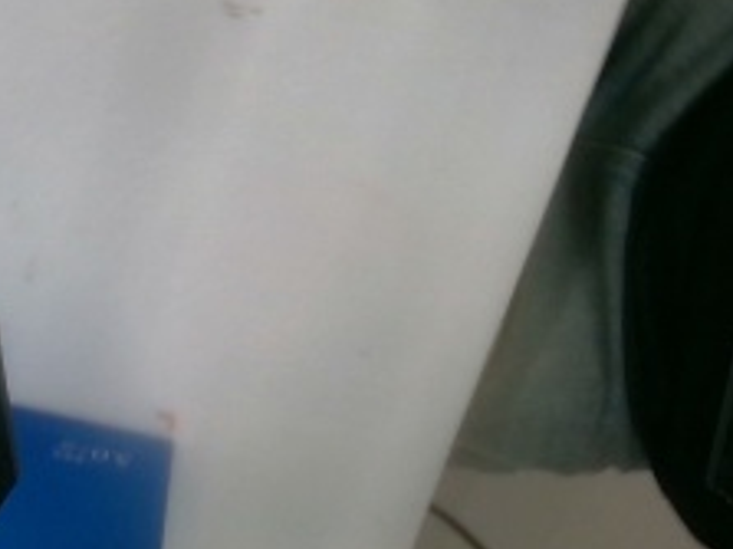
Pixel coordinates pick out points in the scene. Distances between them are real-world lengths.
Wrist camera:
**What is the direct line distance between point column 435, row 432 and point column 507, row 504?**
84.7cm

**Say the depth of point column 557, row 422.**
48.2cm

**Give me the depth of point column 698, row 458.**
43.9cm

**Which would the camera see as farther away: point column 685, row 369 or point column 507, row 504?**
Point column 507, row 504

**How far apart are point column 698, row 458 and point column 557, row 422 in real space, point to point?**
8.4cm

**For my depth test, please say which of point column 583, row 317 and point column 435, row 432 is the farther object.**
Point column 583, row 317

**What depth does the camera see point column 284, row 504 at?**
36.3cm

